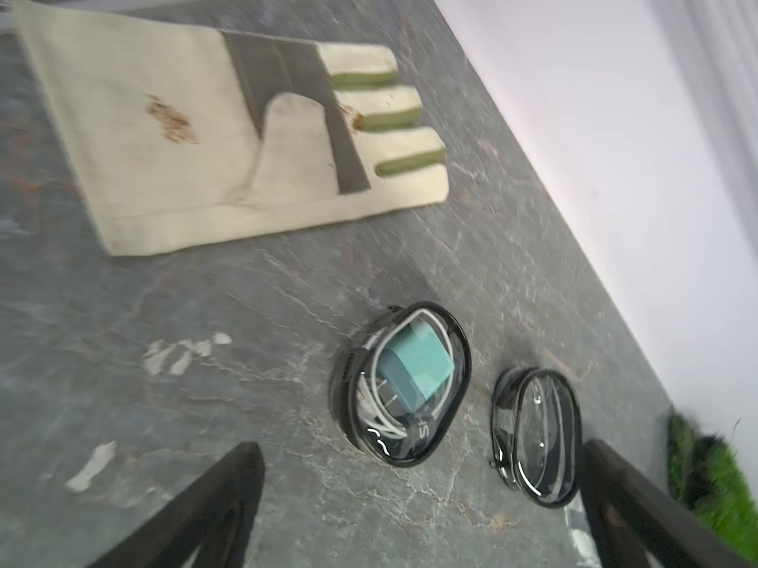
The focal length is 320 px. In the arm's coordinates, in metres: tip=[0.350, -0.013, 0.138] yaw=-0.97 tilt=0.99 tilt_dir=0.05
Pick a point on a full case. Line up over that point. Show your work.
Full case: at (406, 383)
Where the gripper would land: (282, 429)
Gap right in the image ≈ 0.063 m
Gap up in the image ≈ 0.023 m
Image right, in the arm's axes = (cos(yaw), sin(yaw)) = (cos(-0.97), sin(-0.97)) = (0.565, -0.825)
Image up, in the arm's axes = (-sin(yaw), cos(yaw)) = (0.825, 0.565)
Move = gap right * image right + gap up * image up = 0.063 * (0.565, -0.825) + 0.023 * (0.825, 0.565) = (0.055, -0.039) m
New position = tip + move = (0.350, -0.013) + (0.055, -0.039) = (0.405, -0.052) m
Length of the move = sqrt(0.055^2 + (-0.039)^2) = 0.067 m
Already lined up (within 0.02 m)? 0.067 >= 0.02, so no
